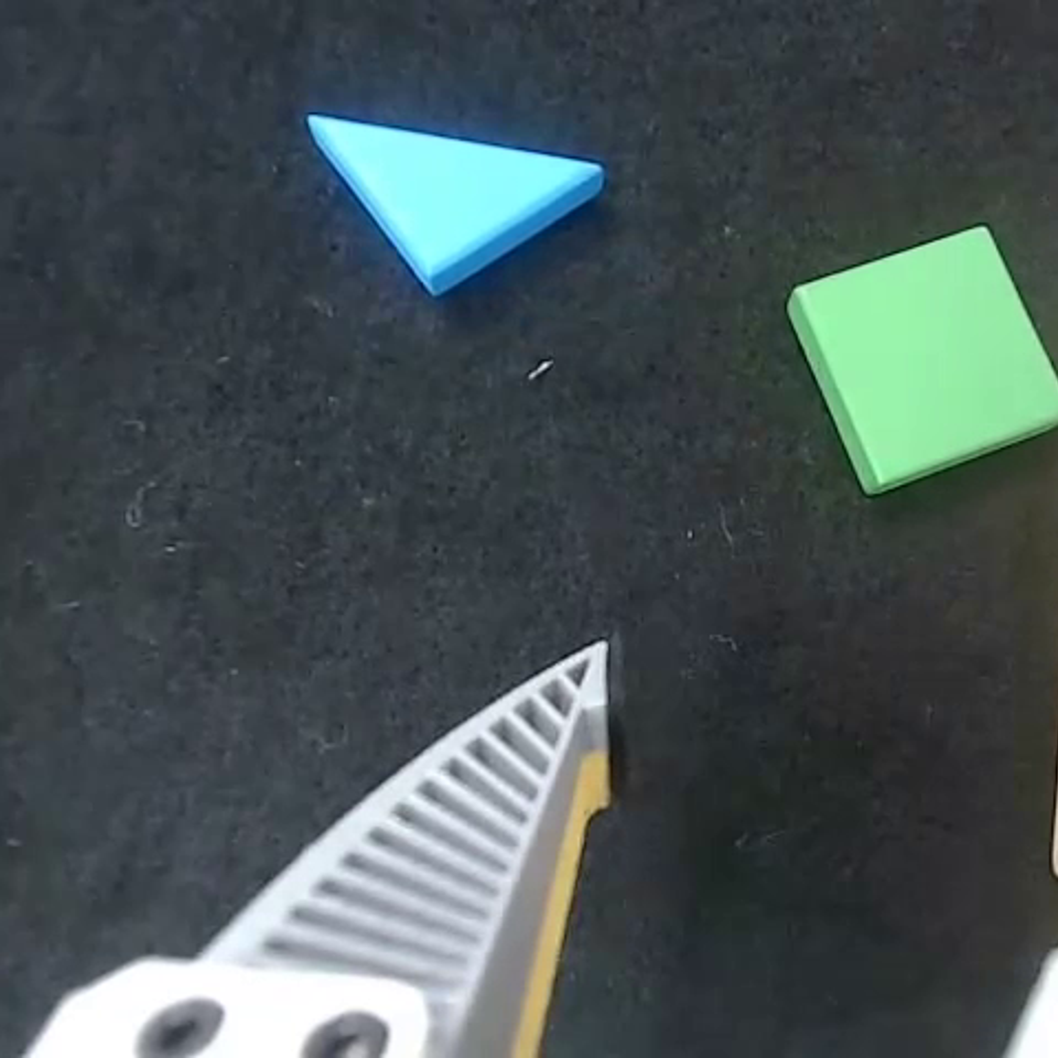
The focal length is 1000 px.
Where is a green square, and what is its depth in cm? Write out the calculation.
Location: (929, 355)
Endpoints: (822, 400), (1027, 314)
Apparent size = sqrt((1027 - 822)**2 + (400 - 314)**2) = 222 px
True size ~ 3.6 cm
Distance from the camera = focal length * true size / apparent size = 1000 * 3.6 / 222 = 16.2 cm
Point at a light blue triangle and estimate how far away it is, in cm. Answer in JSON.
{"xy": [457, 186], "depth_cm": 16.2}
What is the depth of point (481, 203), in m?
0.161
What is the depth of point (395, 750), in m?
0.148
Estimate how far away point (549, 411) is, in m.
0.161
